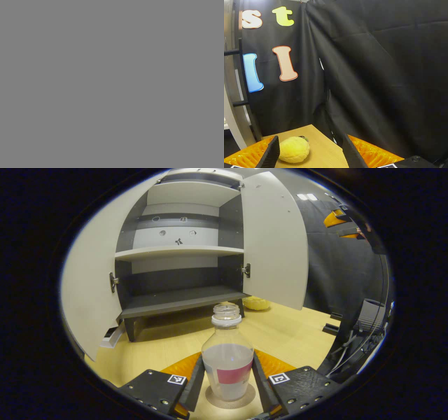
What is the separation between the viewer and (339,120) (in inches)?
41.19

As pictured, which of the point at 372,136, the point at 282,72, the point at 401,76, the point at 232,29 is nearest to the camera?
the point at 232,29

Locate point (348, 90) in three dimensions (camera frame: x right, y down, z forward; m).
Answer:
(0.086, 0.054, 0.896)

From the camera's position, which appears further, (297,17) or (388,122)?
(297,17)

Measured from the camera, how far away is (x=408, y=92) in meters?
0.618

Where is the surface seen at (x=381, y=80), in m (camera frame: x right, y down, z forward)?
(0.264, -0.023, 0.722)

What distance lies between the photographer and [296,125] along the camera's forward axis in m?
1.000

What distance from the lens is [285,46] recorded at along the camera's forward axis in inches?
37.94

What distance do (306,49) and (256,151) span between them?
1096 millimetres

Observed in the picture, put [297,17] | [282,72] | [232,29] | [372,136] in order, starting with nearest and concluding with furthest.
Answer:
[232,29]
[372,136]
[282,72]
[297,17]

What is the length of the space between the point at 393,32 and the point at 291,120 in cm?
99.1

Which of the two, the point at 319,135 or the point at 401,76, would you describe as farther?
the point at 319,135

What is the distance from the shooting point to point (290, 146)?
1.852 ft

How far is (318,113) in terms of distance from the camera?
1113 millimetres

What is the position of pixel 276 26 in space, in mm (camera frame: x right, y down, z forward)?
(-478, -555, 927)

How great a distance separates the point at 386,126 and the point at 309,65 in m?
0.795

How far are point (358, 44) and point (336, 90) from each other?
1.407 ft

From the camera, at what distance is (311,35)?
111.6 centimetres

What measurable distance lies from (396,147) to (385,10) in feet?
2.984

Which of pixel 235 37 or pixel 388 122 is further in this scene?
pixel 388 122

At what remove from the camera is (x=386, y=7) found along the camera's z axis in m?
0.582

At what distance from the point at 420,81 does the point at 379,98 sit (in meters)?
0.277

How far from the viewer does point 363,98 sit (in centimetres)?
83.5
